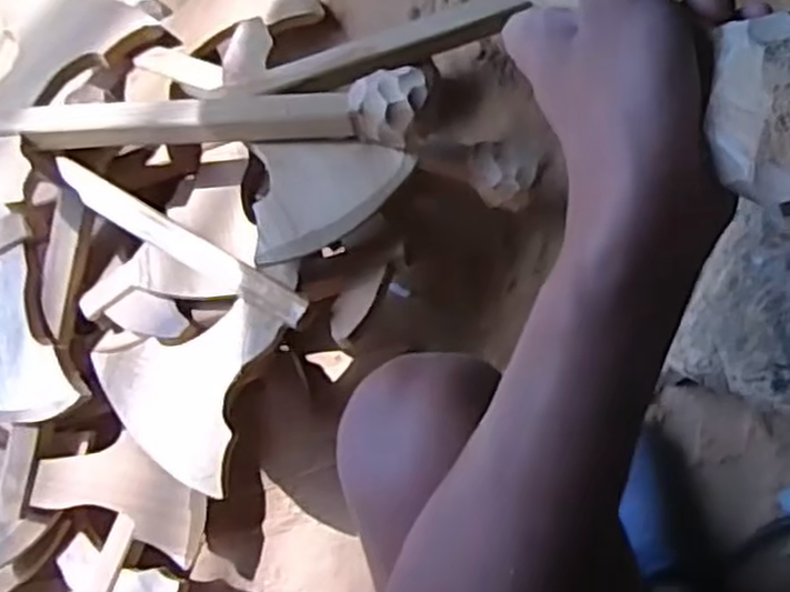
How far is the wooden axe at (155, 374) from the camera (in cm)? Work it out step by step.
Endpoints: (59, 158), (216, 498)
True size ≈ 30.8 cm
Size in the image = √((216 - 59)² + (498 - 158)²) = 374 px
Focal length ≈ 820 px
Distance = focal length · true size / size in the image = 820 · 30.8 / 374 = 67.5 cm
